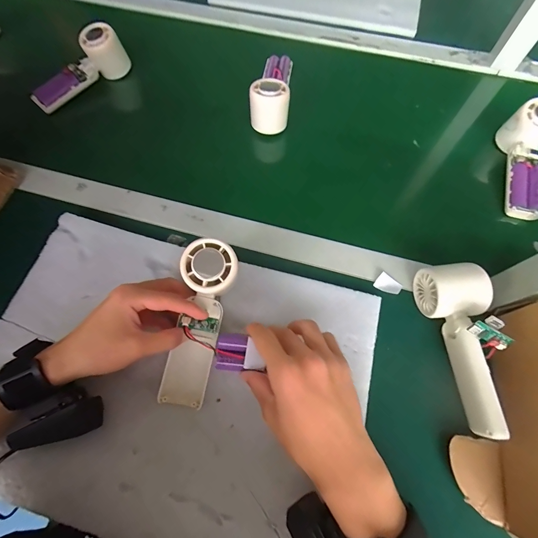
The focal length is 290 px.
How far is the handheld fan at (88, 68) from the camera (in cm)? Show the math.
Opposite edges: (30, 98), (126, 51)
Actual span ≈ 17.6 cm
Span in pixels = √((126 - 30)² + (98 - 51)²) = 107 px
Distance = focal length · actual span / span in pixels = 290 · 17.6 / 107 = 47.7 cm
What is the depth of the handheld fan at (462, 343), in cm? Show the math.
Opposite edges: (456, 263), (476, 434)
Actual span ≈ 17.2 cm
Span in pixels = √((476 - 456)² + (434 - 263)²) = 172 px
Distance = focal length · actual span / span in pixels = 290 · 17.2 / 172 = 29.0 cm
